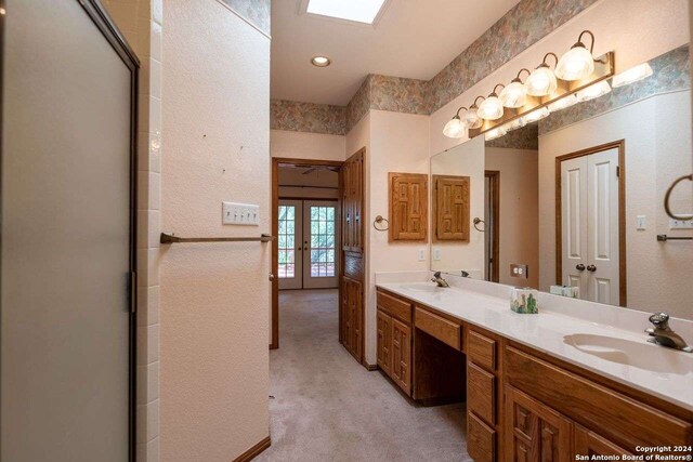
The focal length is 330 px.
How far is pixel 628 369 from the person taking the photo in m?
1.04

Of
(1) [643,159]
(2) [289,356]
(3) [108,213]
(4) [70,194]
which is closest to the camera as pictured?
(4) [70,194]

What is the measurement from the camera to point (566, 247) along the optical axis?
71.1 inches

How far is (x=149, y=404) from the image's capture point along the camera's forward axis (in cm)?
120

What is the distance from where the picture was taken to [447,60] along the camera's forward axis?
8.92 ft

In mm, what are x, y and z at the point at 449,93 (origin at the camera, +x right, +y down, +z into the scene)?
(877, -1166, 2781)

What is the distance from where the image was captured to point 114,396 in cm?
103

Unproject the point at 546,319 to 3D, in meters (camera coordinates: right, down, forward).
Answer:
(1.03, 0.46, 1.69)

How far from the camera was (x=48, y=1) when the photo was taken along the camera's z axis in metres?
0.69

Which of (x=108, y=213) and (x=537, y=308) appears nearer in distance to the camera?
(x=108, y=213)

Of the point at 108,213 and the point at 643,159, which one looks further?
the point at 643,159

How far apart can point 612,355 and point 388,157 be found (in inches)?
84.3

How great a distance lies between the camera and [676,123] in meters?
1.32

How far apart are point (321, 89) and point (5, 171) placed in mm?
3018

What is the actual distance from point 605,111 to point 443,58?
1469 mm

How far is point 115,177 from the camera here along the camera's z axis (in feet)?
3.40

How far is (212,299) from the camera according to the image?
154 centimetres

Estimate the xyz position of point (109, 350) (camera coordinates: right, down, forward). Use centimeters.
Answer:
(-72, 36, 100)

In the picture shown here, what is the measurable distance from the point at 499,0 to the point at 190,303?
244 cm

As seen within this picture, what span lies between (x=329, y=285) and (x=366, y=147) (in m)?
4.82

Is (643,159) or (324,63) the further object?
(324,63)

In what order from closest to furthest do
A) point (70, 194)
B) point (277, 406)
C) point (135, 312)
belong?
point (70, 194), point (135, 312), point (277, 406)

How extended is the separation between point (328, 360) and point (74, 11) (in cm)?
304
